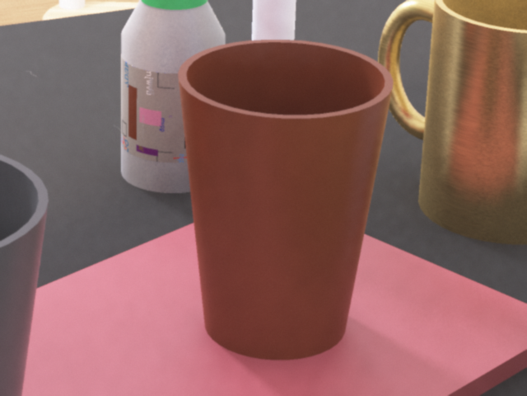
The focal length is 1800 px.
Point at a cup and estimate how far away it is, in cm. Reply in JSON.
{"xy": [281, 187], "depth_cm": 62.4}
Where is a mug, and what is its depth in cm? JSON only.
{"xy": [468, 114], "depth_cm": 75.9}
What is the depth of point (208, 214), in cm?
64.4
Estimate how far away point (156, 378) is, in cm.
64.8
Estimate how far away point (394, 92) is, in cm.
83.0
